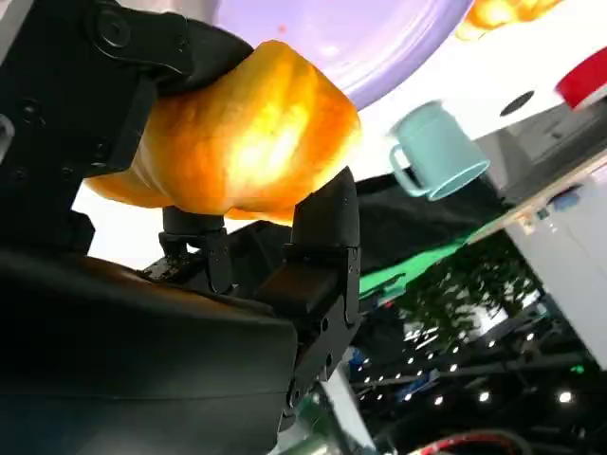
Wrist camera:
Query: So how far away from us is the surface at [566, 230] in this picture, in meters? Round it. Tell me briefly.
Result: That's 2.1 meters.
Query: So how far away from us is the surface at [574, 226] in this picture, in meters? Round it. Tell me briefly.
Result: That's 2.0 meters.
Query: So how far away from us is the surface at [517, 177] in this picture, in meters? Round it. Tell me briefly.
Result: That's 1.9 meters.
